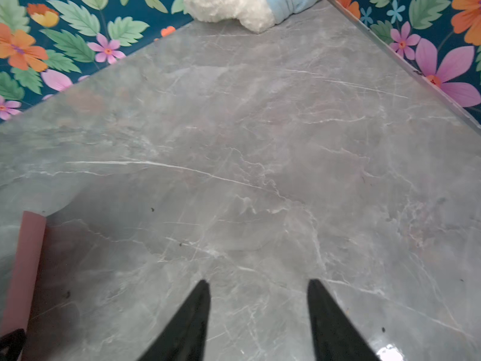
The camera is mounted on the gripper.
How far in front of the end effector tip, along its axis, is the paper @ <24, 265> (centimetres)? 10.7 centimeters from the fingertips.
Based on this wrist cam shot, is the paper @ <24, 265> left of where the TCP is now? yes
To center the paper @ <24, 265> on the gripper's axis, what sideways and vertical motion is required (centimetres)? Go 27.5 centimeters to the left and 10.9 centimeters down.
